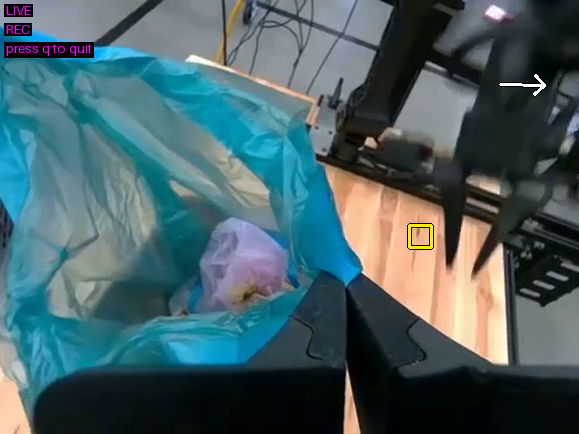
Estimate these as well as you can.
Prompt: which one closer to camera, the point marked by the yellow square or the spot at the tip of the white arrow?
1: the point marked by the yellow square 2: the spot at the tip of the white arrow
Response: 2

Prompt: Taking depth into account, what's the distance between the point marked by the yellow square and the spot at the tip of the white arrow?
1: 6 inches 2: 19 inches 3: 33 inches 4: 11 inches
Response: 2

